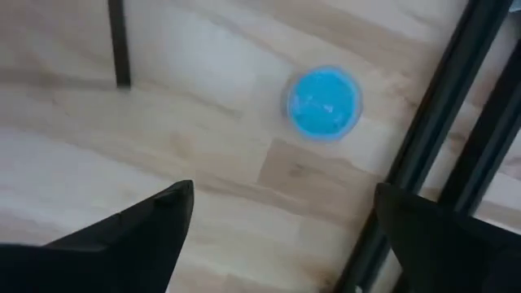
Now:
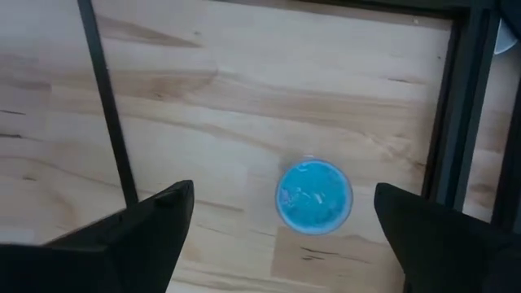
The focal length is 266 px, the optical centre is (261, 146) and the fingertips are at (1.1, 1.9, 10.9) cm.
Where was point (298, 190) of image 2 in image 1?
[309, 98]
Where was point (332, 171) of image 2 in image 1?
[346, 85]
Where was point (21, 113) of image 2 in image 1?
out of view
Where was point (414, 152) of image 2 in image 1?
[413, 93]
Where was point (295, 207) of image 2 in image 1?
[303, 114]
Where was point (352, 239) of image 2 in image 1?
[338, 162]
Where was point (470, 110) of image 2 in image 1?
[472, 64]
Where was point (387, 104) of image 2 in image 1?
[402, 40]
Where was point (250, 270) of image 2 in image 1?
[237, 175]
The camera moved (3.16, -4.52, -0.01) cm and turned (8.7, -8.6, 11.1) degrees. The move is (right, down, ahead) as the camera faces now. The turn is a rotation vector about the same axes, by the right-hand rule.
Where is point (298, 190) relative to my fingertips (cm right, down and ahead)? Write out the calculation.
In image 1: (309, 98)
Lens distortion: small
Corrected for the turn = (309, 98) rotated by (-8.7, 8.6, -11.1) degrees = (344, 125)
Shift in y = 125 − 190 = -65 px
Pixels from centre = 125 − 146 = -21 px
Depth = (focal length × move down − pixels from centre × move ahead) ÷ shift = (266 × (-4.52) − (-21) × (-0.01)) ÷ (-65) = (-1202.32 − 0.21) ÷ (-65) = -1202.53 ÷ (-65) = 18.5 cm
Right of the camera = (x − centre x) × depth ÷ focal length = (298 − 261) × 18.5 ÷ 266 = 2.6 cm
Down from the camera = (y − centre y) × depth ÷ focal length = (190 − 146) × 18.5 ÷ 266 = 3.1 cm
From the fingertips = (right, down, depth) − fingertips = (2.6, 3.1, 18.5) − (1.1, 1.9, 10.9) = (1.5, 1.2, 7.6) cm
Is that point where the fingertips would close? no
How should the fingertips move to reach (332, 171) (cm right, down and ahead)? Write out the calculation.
In image 1: (346, 85)
Lens distortion: small
Corrected for the turn = (346, 85) rotated by (-8.7, 8.6, -11.1) degrees = (379, 104)
Shift in y = 104 − 171 = -67 px
Pixels from centre = 104 − 146 = -42 px
Depth = (focal length × move down − pixels from centre × move ahead) ÷ shift = (266 × (-4.52) − (-42) × (-0.01)) ÷ (-67) = (-1202.32 − 0.42) ÷ (-67) = -1202.74 ÷ (-67) = 18.0 cm
Right of the camera = (x − centre x) × depth ÷ focal length = (332 − 261) × 18.0 ÷ 266 = 4.8 cm
Down from the camera = (y − centre y) × depth ÷ focal length = (171 − 146) × 18.0 ÷ 266 = 1.7 cm
From the fingertips = (right, down, depth) − fingertips = (4.8, 1.7, 18.0) − (1.1, 1.9, 10.9) = (3.7, -0.2, 7.1) cm
Is that point where the fingertips would close? no
